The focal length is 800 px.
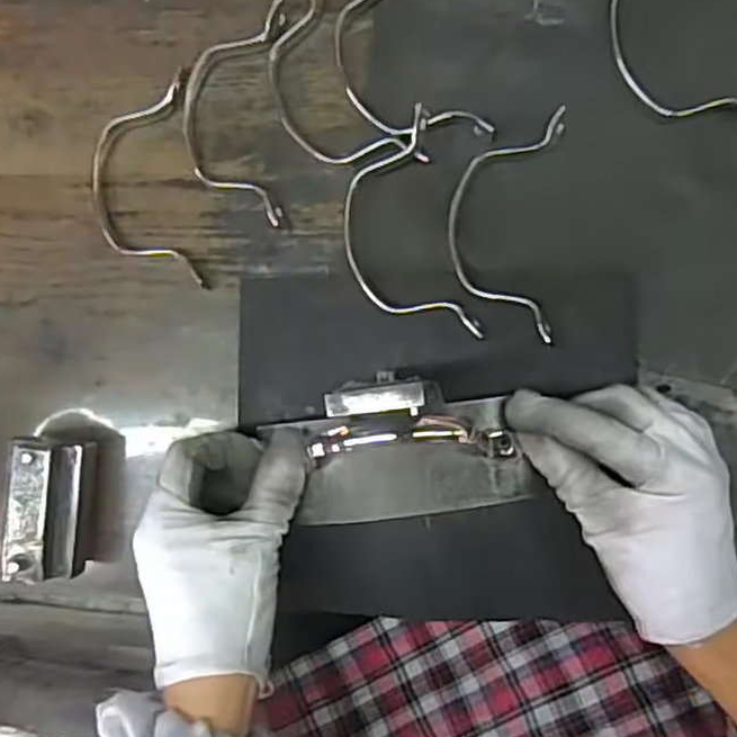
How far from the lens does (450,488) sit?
382mm

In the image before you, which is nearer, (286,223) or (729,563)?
(729,563)

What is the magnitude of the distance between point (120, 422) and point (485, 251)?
0.221 meters

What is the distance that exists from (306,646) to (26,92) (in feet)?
1.224

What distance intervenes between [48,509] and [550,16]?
0.364 metres

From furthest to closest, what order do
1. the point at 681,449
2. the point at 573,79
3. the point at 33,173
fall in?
1. the point at 33,173
2. the point at 573,79
3. the point at 681,449

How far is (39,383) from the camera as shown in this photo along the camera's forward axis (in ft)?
1.499

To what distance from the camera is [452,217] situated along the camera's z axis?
1.387 feet

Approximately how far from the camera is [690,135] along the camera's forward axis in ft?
1.357

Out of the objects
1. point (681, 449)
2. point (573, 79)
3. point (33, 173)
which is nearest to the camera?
point (681, 449)

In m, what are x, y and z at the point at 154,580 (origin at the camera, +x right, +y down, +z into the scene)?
(-0.098, 0.097, 0.369)

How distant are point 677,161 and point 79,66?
1.105 feet

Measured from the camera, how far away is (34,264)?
0.461 m

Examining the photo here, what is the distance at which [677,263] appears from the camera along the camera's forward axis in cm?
41.8

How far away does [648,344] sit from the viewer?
1.377ft

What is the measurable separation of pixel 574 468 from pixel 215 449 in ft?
0.562

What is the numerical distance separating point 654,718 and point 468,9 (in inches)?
15.47

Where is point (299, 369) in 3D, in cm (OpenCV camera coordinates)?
(-3.7, 0.1, 43.7)

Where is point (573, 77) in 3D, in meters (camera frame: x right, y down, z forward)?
(0.107, -0.152, 0.420)

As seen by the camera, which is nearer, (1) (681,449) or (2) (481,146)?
(1) (681,449)

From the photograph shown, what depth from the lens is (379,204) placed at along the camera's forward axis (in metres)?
0.425

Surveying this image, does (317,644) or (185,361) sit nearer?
(185,361)

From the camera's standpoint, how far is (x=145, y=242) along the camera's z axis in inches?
17.64
